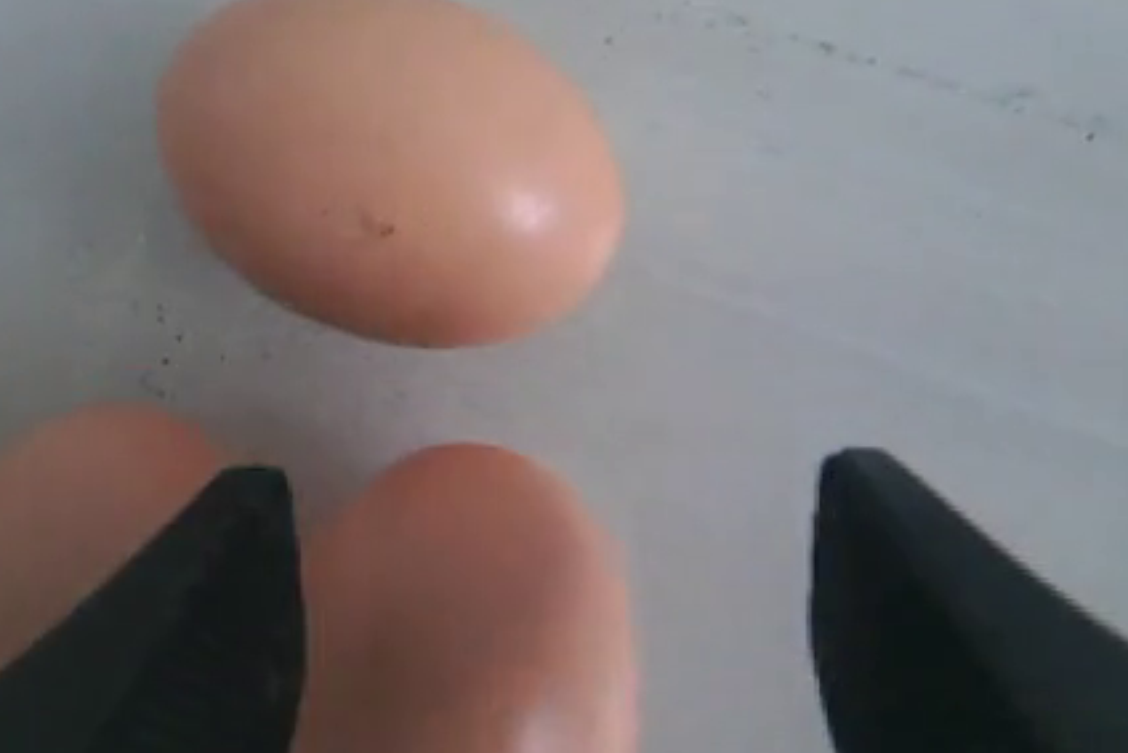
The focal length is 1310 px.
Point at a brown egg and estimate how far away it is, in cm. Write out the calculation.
Position in the image: (371, 147)
Edge pixels: (166, 76), (616, 249)
Size in the image = √((616 − 166)² + (249 − 76)²) = 482 px
Physical size ≈ 5.8 cm
Distance = focal length × physical size ÷ size in the image = 1310 × 5.8 ÷ 482 = 15.8 cm
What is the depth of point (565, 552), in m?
0.140
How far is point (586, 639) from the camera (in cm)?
13.7
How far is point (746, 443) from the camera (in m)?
0.181
